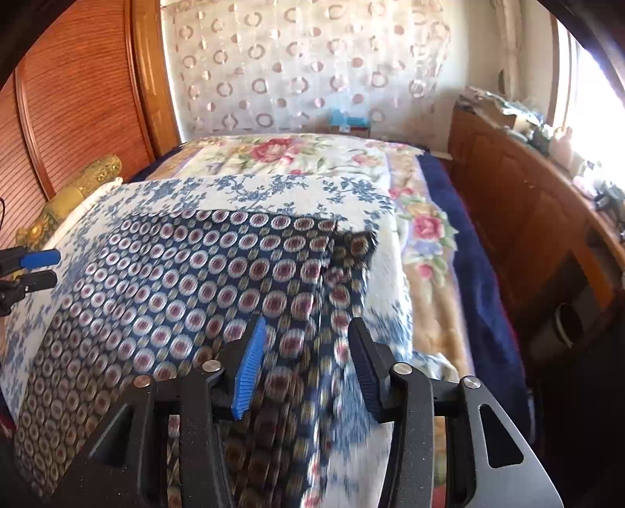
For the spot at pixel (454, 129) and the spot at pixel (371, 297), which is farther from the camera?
the spot at pixel (454, 129)
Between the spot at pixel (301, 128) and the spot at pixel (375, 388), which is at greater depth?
the spot at pixel (301, 128)
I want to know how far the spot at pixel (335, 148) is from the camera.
1.07 m
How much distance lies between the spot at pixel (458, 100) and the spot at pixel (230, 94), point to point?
1.85 m
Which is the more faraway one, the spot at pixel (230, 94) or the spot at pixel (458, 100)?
the spot at pixel (230, 94)
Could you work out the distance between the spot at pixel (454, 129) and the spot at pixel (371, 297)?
1.99 m
